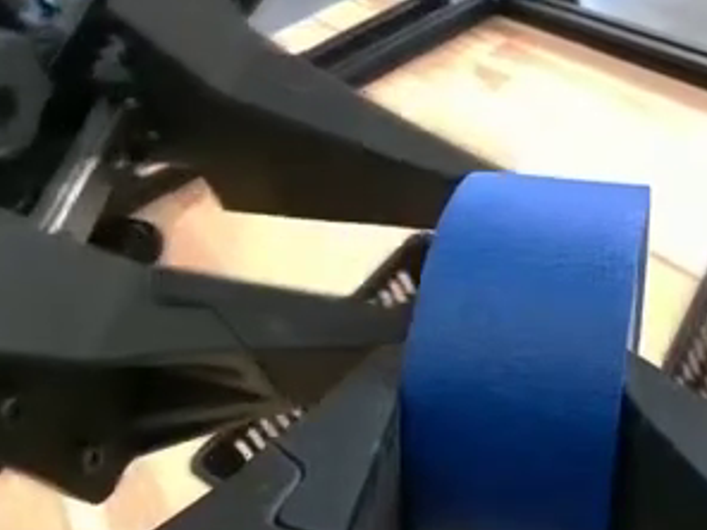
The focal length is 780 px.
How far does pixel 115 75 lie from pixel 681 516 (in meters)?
0.12

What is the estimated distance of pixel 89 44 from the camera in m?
0.15

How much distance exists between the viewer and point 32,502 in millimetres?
411

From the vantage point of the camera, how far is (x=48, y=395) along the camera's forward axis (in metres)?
0.12

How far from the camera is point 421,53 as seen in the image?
0.65 metres

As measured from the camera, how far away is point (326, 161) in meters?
0.14

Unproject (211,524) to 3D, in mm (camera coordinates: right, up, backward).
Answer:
(-11, -20, -62)

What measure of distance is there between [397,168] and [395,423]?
0.198ft

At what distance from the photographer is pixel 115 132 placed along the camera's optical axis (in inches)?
6.03

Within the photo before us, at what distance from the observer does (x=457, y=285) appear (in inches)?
3.53

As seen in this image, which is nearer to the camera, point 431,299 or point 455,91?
point 431,299

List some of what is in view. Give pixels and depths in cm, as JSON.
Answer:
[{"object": "blue tape roll", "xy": [524, 387], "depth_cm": 8.4}]

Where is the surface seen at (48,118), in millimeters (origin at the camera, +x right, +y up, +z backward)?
(-55, 27, -149)

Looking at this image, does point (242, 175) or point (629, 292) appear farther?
point (242, 175)

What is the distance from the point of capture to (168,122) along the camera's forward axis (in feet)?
0.51

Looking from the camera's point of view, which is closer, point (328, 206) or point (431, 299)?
point (431, 299)

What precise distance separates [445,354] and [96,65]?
0.323 ft

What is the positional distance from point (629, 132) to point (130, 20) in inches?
16.27
